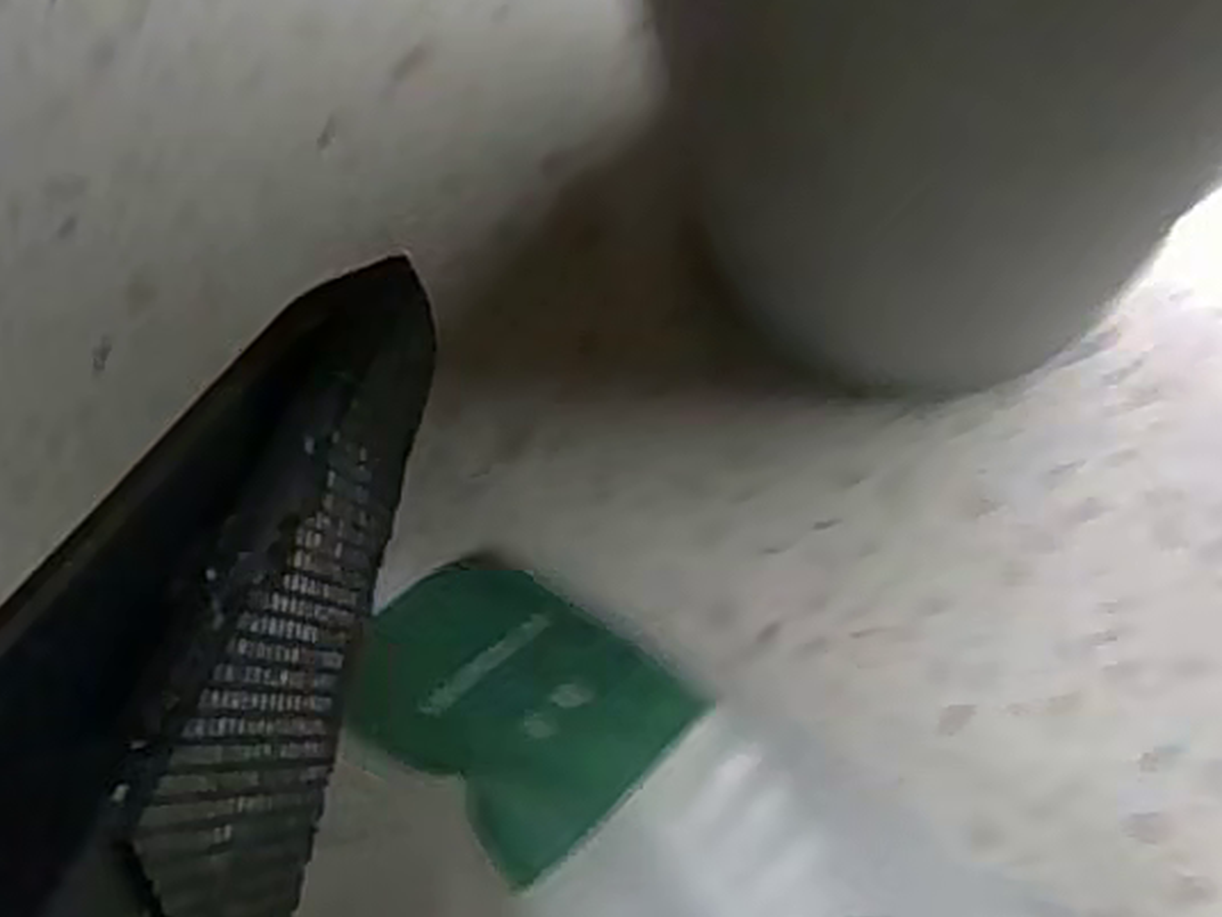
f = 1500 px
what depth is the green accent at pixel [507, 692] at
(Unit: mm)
I'd say 133 mm.

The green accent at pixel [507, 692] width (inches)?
1.1 in wide.

